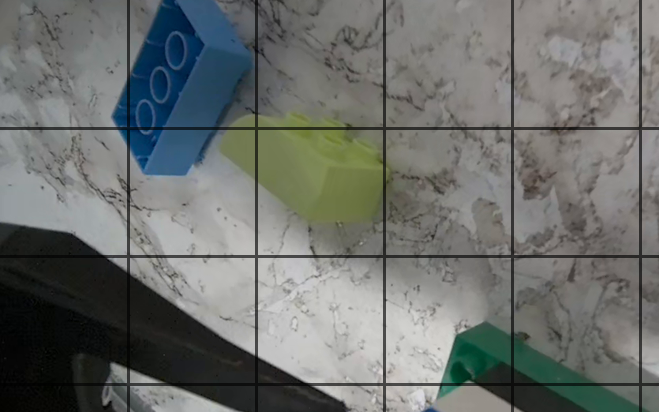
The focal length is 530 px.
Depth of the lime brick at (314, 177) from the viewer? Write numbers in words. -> seventeen centimetres
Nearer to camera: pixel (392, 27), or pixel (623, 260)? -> pixel (623, 260)
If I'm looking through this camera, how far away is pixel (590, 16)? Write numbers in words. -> fourteen centimetres
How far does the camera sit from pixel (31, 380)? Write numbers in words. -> twelve centimetres
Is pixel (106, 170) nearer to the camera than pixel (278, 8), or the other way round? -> pixel (278, 8)
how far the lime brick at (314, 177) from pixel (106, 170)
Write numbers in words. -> eighteen centimetres
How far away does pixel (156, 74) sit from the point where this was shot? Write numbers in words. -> twenty-four centimetres
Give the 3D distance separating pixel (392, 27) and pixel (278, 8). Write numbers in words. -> six centimetres
